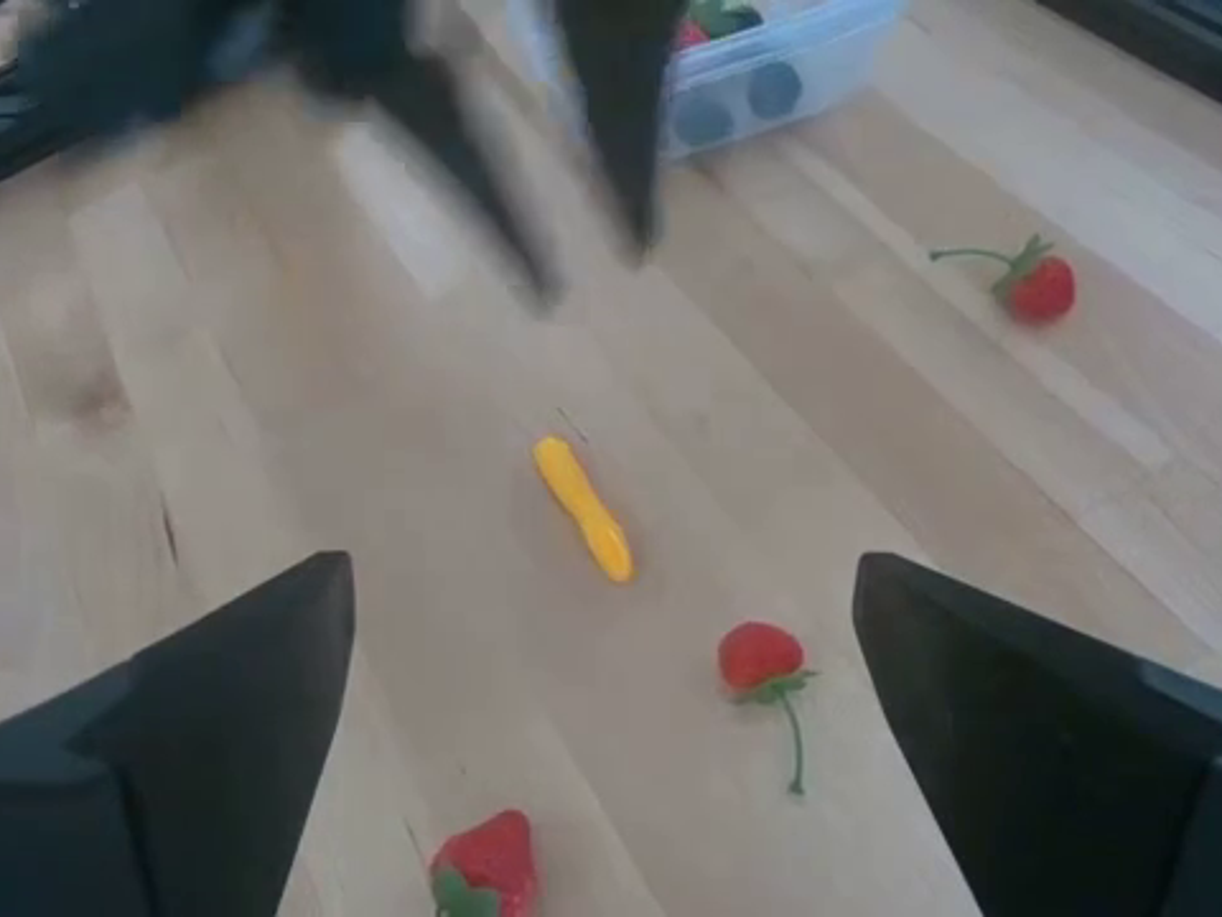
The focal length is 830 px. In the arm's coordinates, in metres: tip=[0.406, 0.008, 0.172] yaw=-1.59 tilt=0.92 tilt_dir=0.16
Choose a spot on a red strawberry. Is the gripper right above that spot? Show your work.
Red strawberry: pixel (1037, 291)
Where the gripper would land: (704, 800)
Offset right in the picture ≈ 0.144 m
Offset up in the picture ≈ 0.177 m
Picture right, in the arm's axes = (cos(yaw), sin(yaw)) = (cos(-1.59), sin(-1.59)) = (-0.019, -1.000)
Picture up, in the arm's axes = (-sin(yaw), cos(yaw)) = (1.000, -0.019)
Move = offset right × picture right + offset up × picture up = 0.144 × (-0.019, -1.000) + 0.177 × (1.000, -0.019) = (0.174, -0.147) m
Goal = tip + move = (0.406, 0.008) + (0.174, -0.147) = (0.580, -0.139) m
Distance to move = √(0.174² + (-0.147)²) = 0.228 m
Lined up (within 0.02 m)? 0.228 ≥ 0.02, so no
